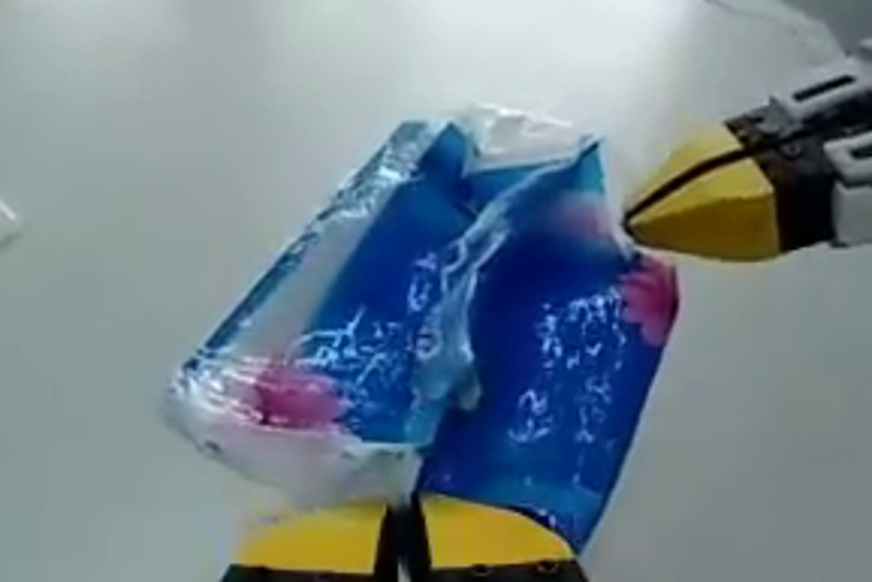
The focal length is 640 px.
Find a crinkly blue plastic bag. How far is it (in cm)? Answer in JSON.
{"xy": [457, 333], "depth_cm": 14.3}
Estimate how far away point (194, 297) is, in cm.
27.8
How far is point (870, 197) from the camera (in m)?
0.15
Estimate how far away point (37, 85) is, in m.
0.39
